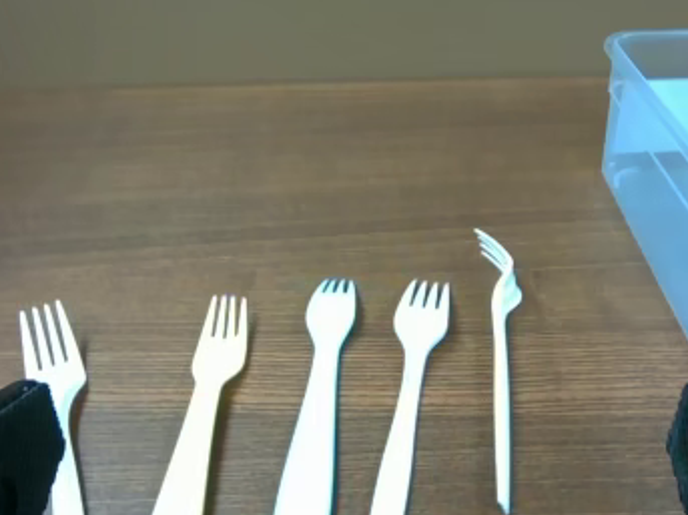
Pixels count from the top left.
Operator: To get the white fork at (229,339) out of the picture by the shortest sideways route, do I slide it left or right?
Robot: left
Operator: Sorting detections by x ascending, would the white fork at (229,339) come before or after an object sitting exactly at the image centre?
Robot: before
